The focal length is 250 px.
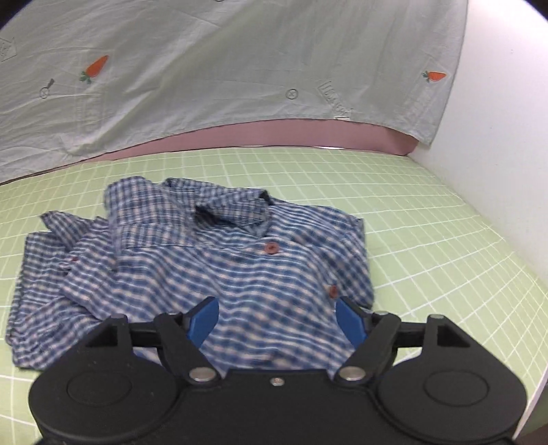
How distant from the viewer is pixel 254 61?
0.439 meters

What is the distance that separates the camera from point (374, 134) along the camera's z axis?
0.641 meters

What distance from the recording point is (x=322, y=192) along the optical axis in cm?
43.3

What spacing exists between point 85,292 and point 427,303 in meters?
0.371

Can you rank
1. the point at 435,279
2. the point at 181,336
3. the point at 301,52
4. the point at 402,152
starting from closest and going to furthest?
the point at 181,336, the point at 435,279, the point at 301,52, the point at 402,152

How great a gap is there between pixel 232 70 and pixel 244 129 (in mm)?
139

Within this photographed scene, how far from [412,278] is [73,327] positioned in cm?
38.2

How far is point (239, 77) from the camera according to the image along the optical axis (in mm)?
457

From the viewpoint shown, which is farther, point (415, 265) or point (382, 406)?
point (415, 265)

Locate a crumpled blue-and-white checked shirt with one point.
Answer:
(192, 267)

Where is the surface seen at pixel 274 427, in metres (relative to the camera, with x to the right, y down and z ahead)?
(-0.001, 0.037, 0.040)

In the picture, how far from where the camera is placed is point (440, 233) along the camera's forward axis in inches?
15.71

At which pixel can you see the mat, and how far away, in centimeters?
(428, 219), 43.0 centimeters

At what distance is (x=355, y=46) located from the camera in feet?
1.501

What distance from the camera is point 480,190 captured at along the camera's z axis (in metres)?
0.498

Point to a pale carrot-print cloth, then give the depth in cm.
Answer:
[206, 68], 41.5 cm

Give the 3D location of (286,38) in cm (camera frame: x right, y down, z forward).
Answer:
(1.3, -41.9, 41.6)

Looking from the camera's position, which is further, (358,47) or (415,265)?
(358,47)

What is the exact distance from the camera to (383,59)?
1.622ft

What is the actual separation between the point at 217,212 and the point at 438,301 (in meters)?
0.296
